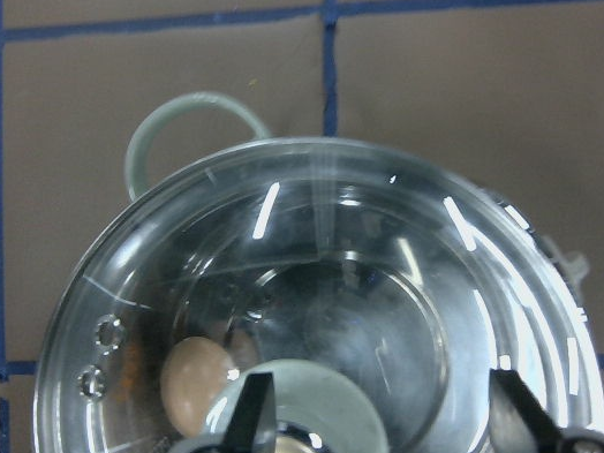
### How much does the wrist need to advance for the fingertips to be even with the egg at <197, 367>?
12.7 centimeters.

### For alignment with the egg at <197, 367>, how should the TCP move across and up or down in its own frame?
9.0 centimeters to the left, then 4.2 centimeters down.

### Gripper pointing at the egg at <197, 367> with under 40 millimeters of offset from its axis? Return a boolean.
False

